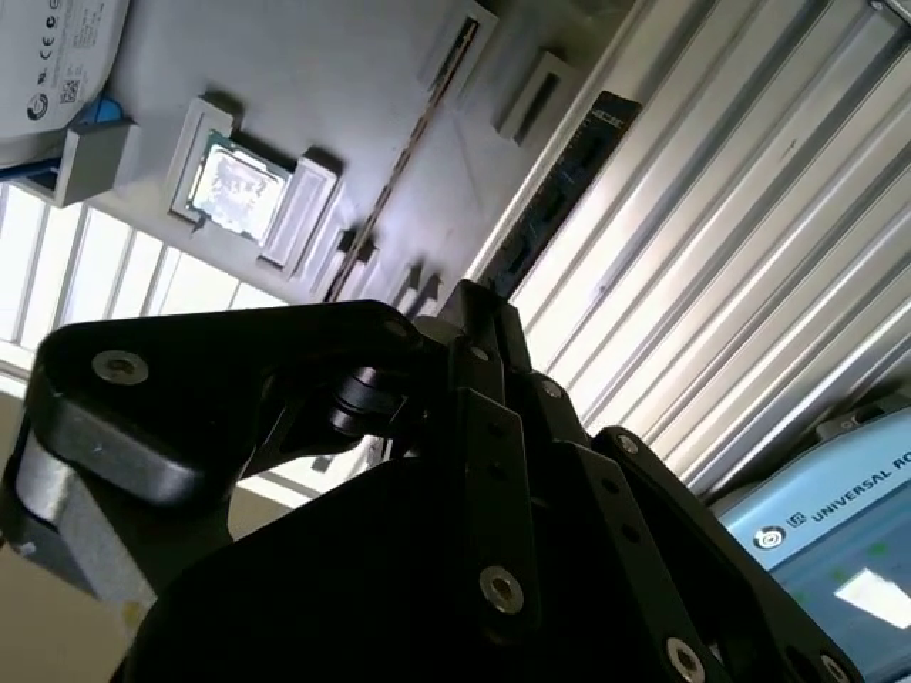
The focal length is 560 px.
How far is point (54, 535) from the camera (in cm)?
7.6
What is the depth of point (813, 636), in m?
0.081
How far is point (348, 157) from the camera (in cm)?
24.6
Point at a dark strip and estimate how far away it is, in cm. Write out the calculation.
Pixel: (564, 192)
Edges: (494, 290), (622, 98)
Apparent size = sqrt((622 - 494)^2 + (290 - 98)^2) = 231 px
Real size ≈ 5.8 cm
Depth = focal length * real size / apparent size = 560 * 5.8 / 231 = 14.1 cm
